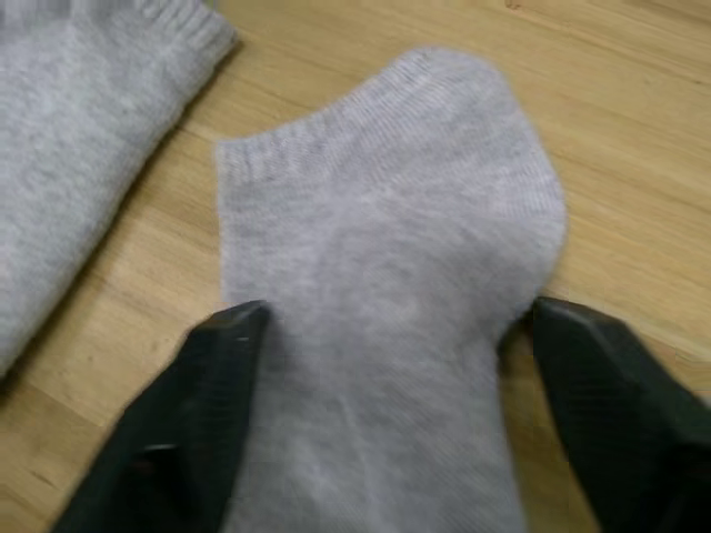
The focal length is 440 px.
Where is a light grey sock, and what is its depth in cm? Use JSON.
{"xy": [393, 221], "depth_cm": 10.4}
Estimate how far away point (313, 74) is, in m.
0.133
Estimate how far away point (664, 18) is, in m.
0.132
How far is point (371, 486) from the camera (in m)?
0.086
